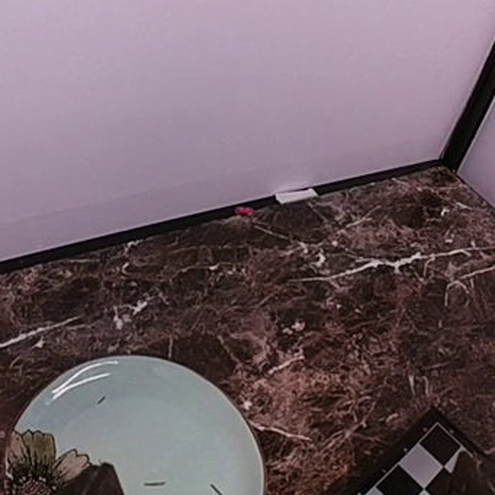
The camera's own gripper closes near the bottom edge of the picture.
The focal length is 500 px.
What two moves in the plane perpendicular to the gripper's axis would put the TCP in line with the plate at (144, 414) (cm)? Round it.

Left by 11 cm, then down by 20 cm

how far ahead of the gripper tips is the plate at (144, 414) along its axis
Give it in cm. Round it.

22 cm

